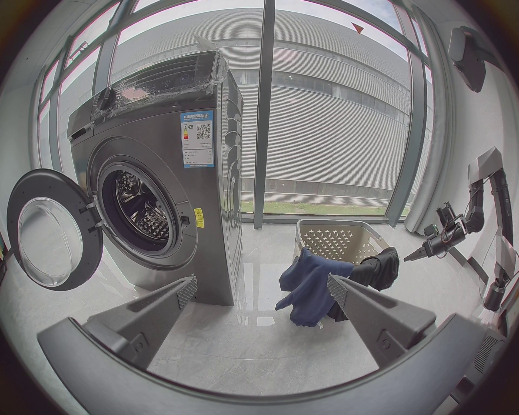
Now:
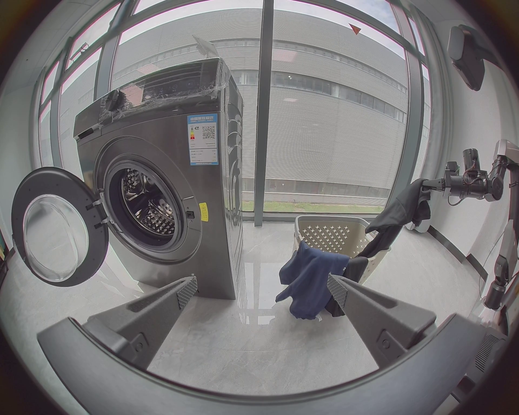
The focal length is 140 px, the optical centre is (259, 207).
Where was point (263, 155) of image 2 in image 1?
[263, 155]
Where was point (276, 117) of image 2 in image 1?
[277, 117]
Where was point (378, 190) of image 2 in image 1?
[378, 191]
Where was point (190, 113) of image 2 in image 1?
[184, 110]
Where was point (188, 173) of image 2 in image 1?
[181, 176]
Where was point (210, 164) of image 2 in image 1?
[205, 166]
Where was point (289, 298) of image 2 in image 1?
[290, 306]
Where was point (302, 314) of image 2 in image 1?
[303, 321]
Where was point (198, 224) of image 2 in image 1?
[193, 230]
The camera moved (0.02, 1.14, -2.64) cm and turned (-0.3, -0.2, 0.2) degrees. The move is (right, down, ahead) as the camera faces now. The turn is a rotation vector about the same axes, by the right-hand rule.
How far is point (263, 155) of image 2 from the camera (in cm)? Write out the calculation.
Same point in image 1: (263, 155)
Lens distortion: small
With the camera's turn undone = (263, 155) rotated by (0.3, 0.2, -0.2) degrees = (263, 154)
Parallax in y = 154 - 155 = -1 px, too small to triangulate
Depth by eye ~ 91.5 cm
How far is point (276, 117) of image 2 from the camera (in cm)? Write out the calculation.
Same point in image 1: (277, 117)
Lens distortion: too large to triangulate
Depth by eye ~ 92.3 cm
